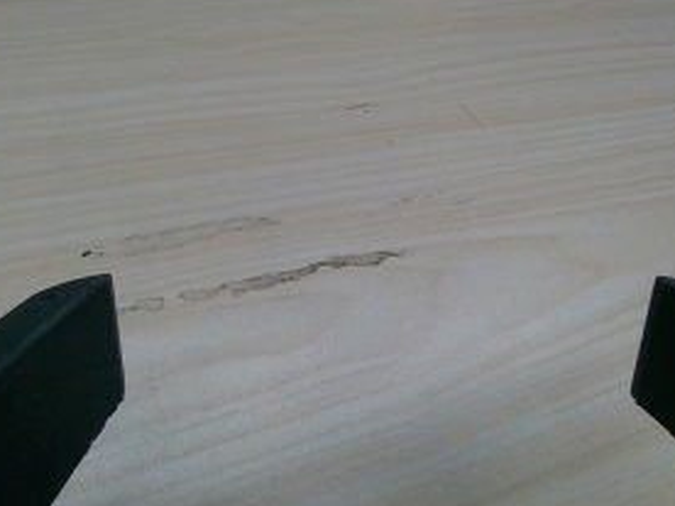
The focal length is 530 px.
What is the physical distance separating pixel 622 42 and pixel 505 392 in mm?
239

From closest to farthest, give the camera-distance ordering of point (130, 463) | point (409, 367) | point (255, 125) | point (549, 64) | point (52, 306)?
point (52, 306), point (130, 463), point (409, 367), point (255, 125), point (549, 64)

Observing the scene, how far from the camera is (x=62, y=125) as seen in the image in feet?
0.644

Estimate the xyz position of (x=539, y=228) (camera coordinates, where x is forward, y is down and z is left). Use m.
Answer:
(0.178, -0.008, -0.067)

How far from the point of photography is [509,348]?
14.4 centimetres

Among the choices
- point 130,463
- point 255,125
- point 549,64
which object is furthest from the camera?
point 549,64

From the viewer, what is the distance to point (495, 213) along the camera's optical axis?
182mm

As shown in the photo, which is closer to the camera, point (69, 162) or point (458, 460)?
point (458, 460)

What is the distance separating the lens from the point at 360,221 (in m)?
0.174

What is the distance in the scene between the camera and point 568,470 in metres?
0.122

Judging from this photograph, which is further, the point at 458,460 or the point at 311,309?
the point at 311,309

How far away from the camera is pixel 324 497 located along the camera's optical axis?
4.47 inches

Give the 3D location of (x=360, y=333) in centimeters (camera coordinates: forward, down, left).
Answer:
(14.4, 2.2, -0.6)

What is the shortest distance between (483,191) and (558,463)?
9.7 cm

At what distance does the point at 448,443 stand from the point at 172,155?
0.440 feet

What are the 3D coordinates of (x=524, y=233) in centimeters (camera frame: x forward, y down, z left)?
(17.6, -0.6, -6.2)

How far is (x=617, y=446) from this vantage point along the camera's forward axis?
0.127 m

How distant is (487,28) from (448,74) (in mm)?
62

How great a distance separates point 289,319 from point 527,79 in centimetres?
17.6

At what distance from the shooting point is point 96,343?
0.075 meters

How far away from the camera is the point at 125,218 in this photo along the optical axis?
166mm

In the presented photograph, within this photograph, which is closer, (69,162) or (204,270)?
(204,270)

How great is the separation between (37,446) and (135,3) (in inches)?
10.58
